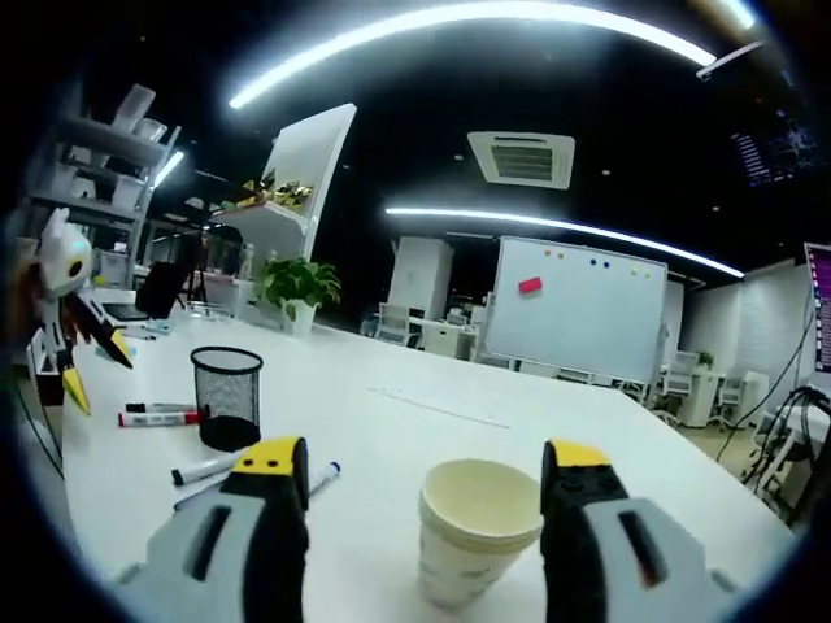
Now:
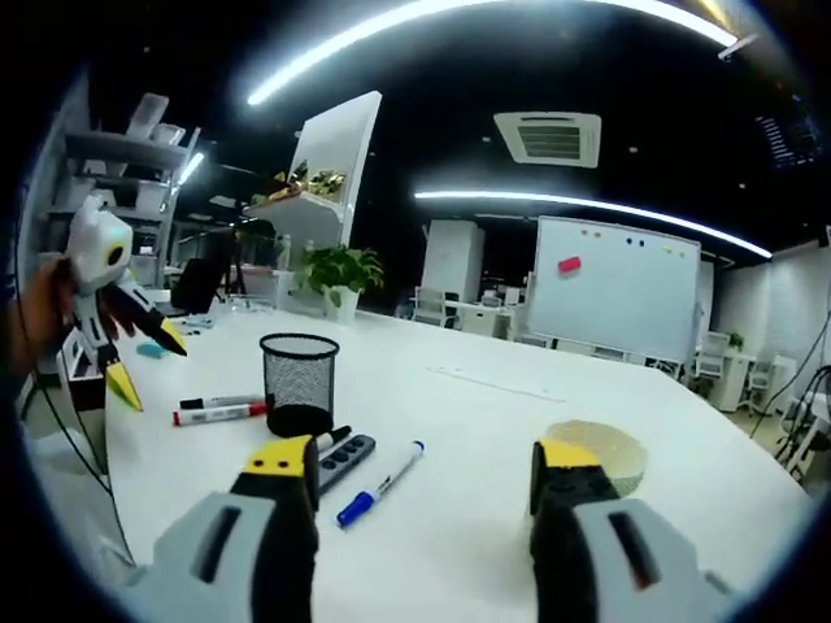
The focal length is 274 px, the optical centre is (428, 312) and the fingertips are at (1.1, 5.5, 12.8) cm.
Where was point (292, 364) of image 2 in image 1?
[219, 377]
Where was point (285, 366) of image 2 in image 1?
[212, 379]
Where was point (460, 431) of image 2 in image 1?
[386, 454]
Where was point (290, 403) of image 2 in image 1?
[216, 413]
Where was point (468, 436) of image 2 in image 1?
[393, 460]
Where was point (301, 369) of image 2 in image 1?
[228, 382]
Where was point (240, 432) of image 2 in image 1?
[177, 438]
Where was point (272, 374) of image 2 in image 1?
[201, 386]
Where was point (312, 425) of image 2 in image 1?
[240, 436]
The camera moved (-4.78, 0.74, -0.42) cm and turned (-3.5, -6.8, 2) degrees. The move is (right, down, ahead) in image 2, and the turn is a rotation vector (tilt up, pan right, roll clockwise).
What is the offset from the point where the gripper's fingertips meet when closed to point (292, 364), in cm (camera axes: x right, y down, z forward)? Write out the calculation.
Match in image 1: (219, 377)
Lens distortion: too large to triangulate
Estimated depth ≈ 22.9 cm
Right of the camera ≈ -12.5 cm
Down from the camera ≈ 4.8 cm
From the fingertips = (right, down, depth) - fingertips = (-12.5, 4.8, 22.9) - (1.1, 5.5, 12.8) = (-13.6, -0.7, 10.1) cm
Between the fingers? no
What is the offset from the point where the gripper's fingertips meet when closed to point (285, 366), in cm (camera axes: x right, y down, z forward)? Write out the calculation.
Match in image 1: (212, 379)
Lens distortion: too large to triangulate
Estimated depth ≈ 22.8 cm
Right of the camera ≈ -13.4 cm
Down from the camera ≈ 5.1 cm
From the fingertips = (right, down, depth) - fingertips = (-13.4, 5.1, 22.8) - (1.1, 5.5, 12.8) = (-14.5, -0.4, 10.0) cm
Between the fingers? no
